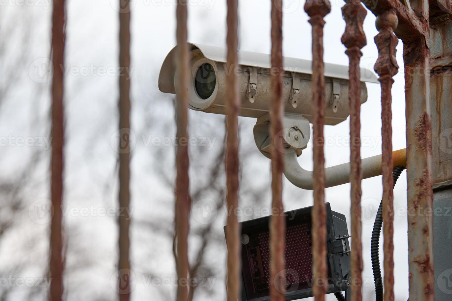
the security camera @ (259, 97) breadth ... 17 centimetres
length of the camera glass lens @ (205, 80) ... 6 centimetres
